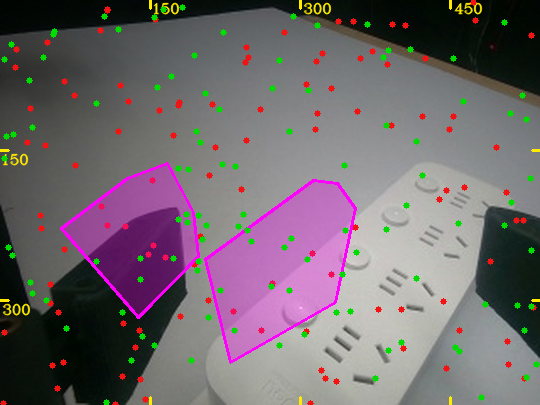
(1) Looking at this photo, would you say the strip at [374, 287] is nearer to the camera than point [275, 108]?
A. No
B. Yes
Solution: B.
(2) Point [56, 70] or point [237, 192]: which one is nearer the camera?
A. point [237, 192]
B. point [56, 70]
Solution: A.
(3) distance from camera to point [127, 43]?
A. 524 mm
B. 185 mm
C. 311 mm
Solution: A.
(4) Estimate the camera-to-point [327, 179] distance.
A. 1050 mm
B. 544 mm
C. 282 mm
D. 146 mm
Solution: C.
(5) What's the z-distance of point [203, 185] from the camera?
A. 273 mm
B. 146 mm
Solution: A.
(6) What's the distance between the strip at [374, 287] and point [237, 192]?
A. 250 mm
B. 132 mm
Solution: B.
